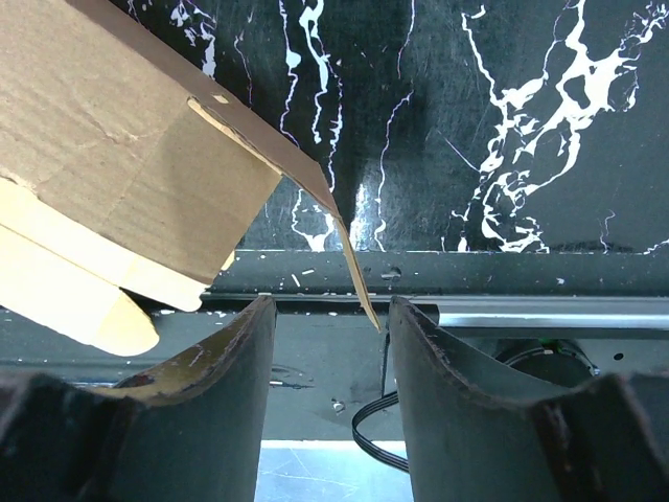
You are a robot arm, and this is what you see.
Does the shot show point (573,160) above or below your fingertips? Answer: Above.
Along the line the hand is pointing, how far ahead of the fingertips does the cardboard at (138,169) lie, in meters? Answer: 0.014 meters.
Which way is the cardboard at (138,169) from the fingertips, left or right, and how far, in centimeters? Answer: Left by 5.6 centimeters.
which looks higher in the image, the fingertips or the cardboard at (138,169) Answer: The cardboard at (138,169).
